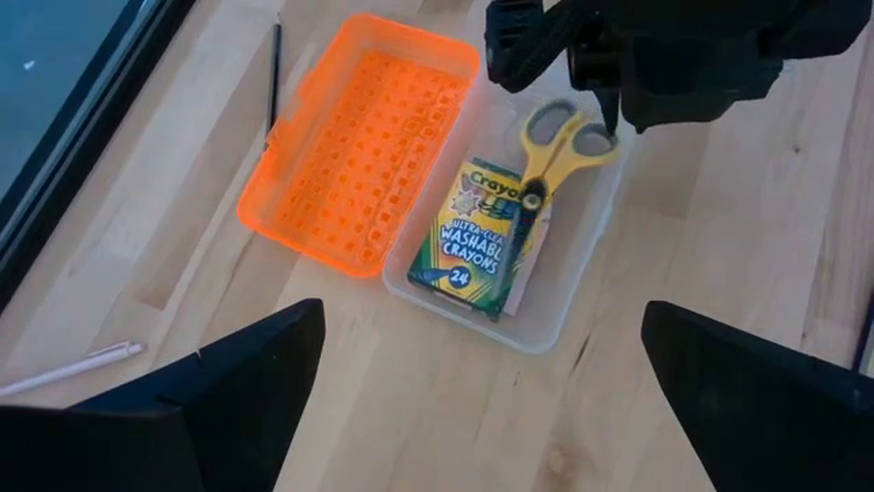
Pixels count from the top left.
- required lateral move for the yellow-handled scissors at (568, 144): Right
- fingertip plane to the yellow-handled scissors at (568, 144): 255 mm
